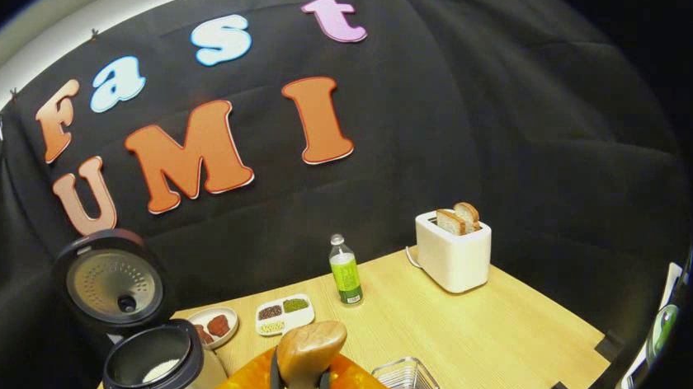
Can you tell how far the spot at pixel (193, 268) is from the camera?
28.9 inches
In this picture, how far from the camera is the spot at pixel (310, 203)?
32.6 inches
Work out how far the spot at pixel (264, 206) is from the camera's viewpoint.
30.9 inches
Which would the camera see as farther away: the spot at pixel (281, 115) or the spot at pixel (460, 116)?
the spot at pixel (460, 116)
Say the depth of the spot at pixel (193, 82).
25.8 inches
i need the depth for the spot at pixel (304, 117)
30.8 inches
What's the distance between the spot at pixel (193, 82) and the spot at pixel (460, 116)?
37.5 inches
